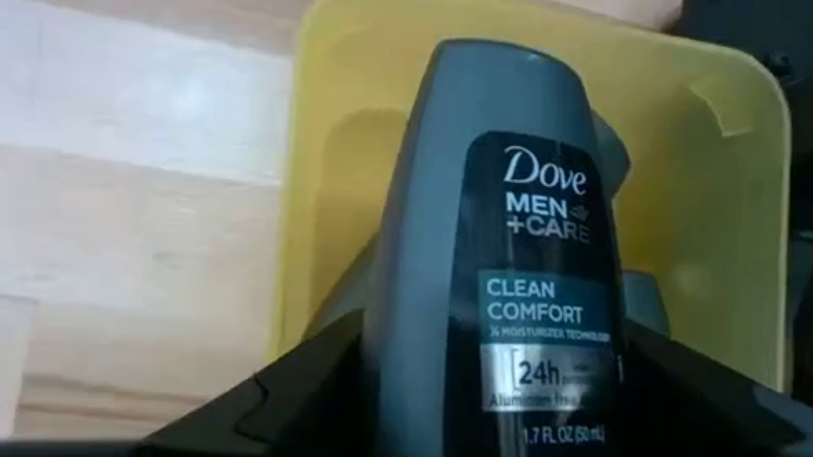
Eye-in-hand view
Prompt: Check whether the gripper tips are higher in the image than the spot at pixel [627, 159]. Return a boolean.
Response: false

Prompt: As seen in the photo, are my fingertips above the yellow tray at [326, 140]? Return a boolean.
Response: false

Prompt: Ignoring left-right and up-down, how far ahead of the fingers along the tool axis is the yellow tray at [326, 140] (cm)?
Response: 8.2 centimeters

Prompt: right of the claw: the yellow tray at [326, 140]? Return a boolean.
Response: false

